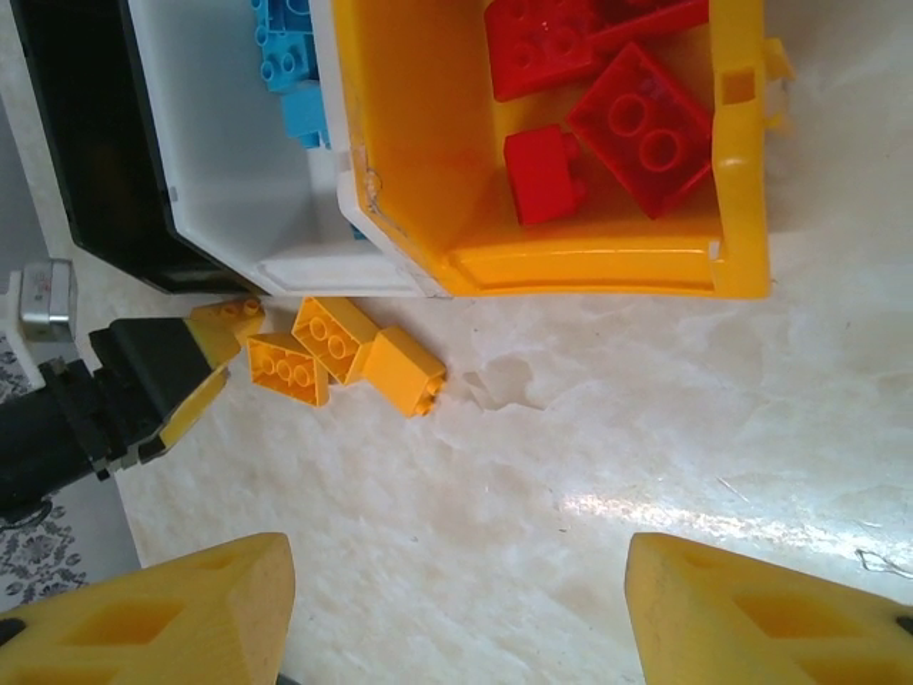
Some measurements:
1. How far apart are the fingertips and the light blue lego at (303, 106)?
9.3 in.
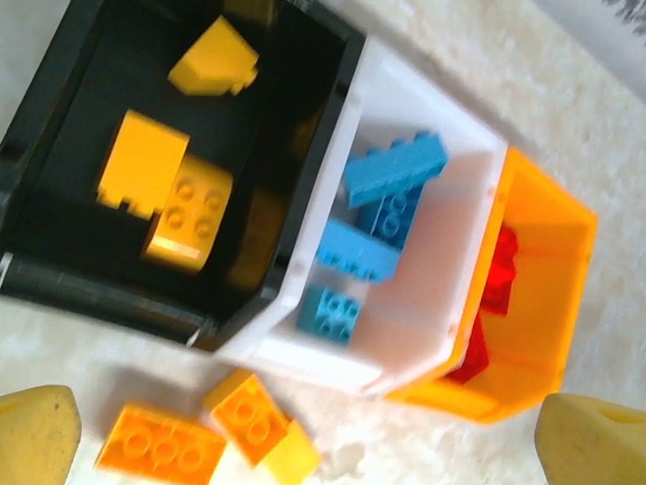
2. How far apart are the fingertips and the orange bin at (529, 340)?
12.4 in.
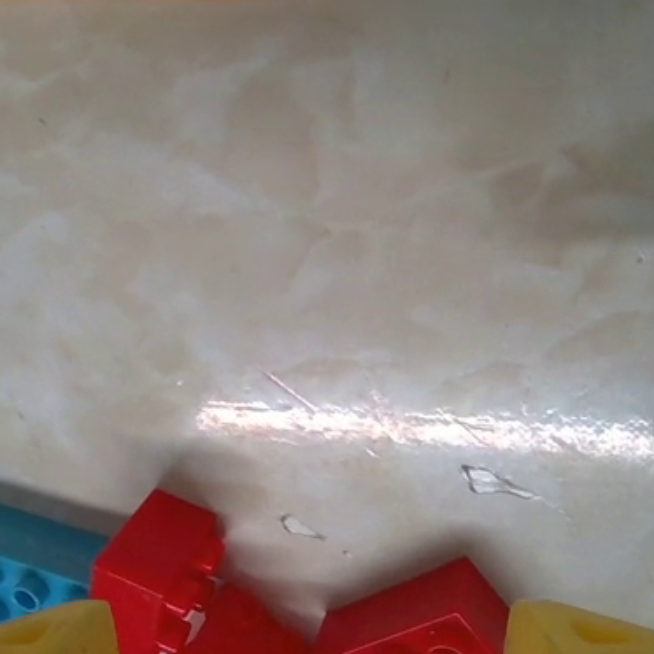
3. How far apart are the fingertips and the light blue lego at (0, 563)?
5.5 in.
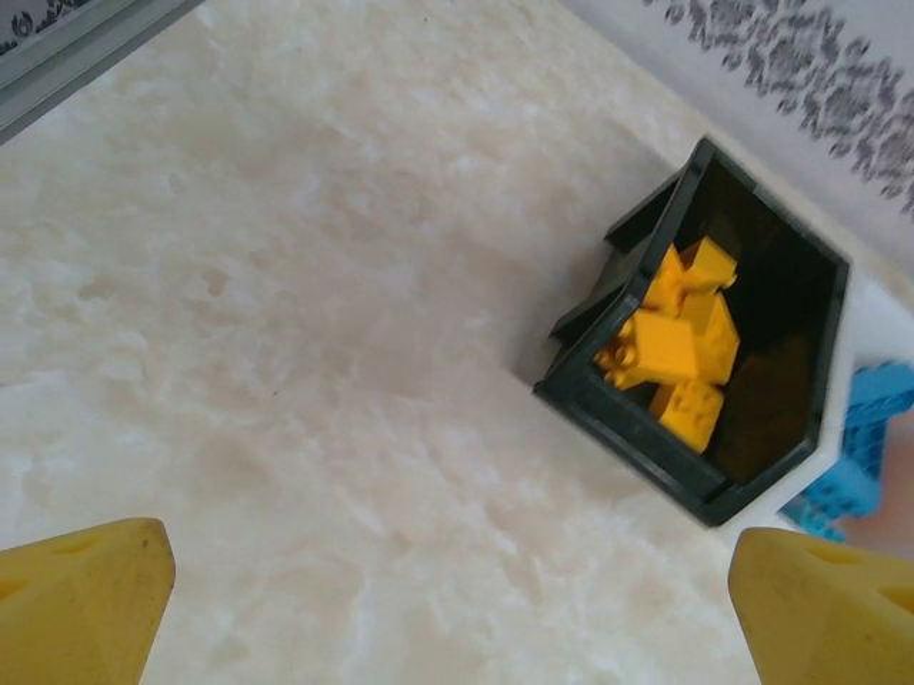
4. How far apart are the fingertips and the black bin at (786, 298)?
13.4 in.
